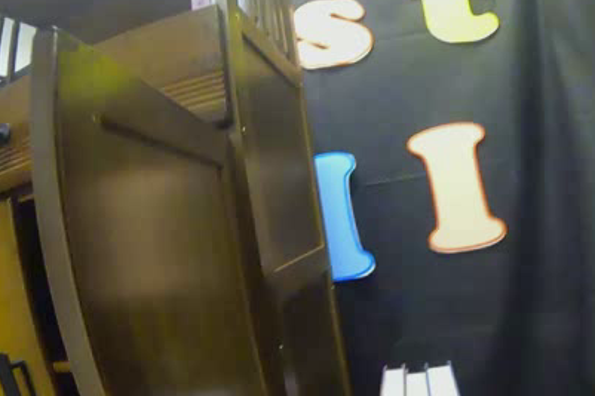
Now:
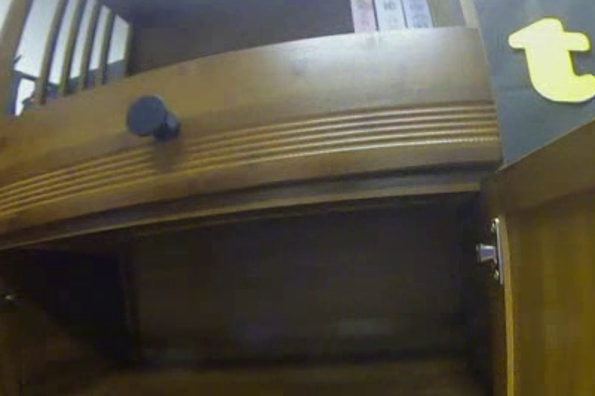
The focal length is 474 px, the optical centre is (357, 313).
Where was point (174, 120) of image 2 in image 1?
[5, 129]
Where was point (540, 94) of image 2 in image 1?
[435, 37]
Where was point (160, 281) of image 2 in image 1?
hidden
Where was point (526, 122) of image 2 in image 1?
[418, 66]
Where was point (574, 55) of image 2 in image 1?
out of view
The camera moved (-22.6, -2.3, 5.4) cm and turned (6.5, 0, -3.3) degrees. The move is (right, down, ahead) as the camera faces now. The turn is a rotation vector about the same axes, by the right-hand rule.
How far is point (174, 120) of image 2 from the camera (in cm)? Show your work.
Match in image 1: (5, 129)
Lens distortion: too large to triangulate
Depth ~ 36.5 cm
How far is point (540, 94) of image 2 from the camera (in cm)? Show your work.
Match in image 1: (435, 37)
Lens distortion: too large to triangulate
Depth ~ 101.7 cm
